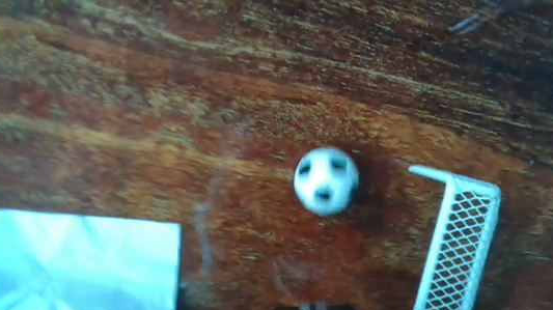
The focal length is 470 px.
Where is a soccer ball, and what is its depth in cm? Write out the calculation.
Position in the image: (326, 171)
Opposite edges: (310, 210), (340, 150)
Apparent size = √((340 − 310)² + (210 − 150)²) = 67 px
True size ≈ 3.7 cm
Depth = focal length × true size / apparent size = 470 × 3.7 / 67 = 26.0 cm
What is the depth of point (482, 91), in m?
0.284
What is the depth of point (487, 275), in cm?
29.9
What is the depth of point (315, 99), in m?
0.271
